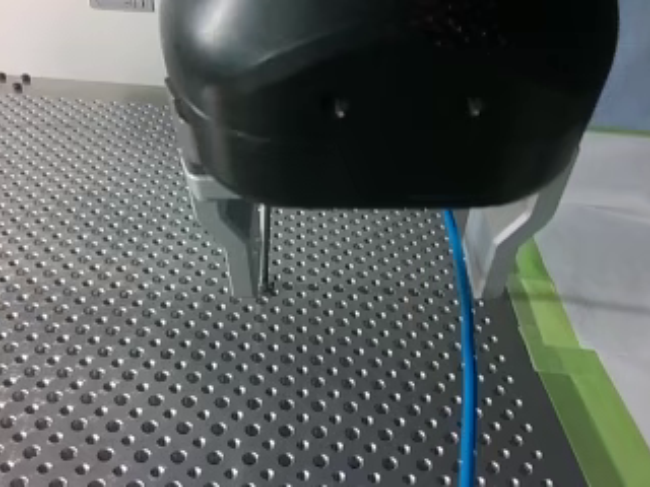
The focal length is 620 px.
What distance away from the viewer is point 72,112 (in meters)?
0.705

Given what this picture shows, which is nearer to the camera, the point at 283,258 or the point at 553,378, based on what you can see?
the point at 553,378

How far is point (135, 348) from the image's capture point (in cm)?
41.0

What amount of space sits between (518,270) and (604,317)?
76 mm

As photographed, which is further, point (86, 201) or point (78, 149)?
point (78, 149)

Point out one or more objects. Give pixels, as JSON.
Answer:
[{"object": "cable", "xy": [468, 343]}]

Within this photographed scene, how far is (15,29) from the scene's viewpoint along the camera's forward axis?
117.1cm

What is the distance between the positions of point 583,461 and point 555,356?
92 mm

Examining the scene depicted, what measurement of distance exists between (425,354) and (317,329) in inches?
3.06

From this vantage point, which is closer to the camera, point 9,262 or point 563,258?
point 9,262

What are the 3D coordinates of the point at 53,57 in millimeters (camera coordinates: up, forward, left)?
(358, 1202, 523)

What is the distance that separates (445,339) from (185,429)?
0.632ft

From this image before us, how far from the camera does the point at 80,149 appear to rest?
63.3cm

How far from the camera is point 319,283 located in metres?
0.485

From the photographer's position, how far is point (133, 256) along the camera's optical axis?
1.614 feet

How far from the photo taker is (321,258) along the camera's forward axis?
51.4cm

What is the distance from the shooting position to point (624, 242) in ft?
1.956

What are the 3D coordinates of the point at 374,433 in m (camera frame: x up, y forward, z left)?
(-0.115, 0.369, -0.030)
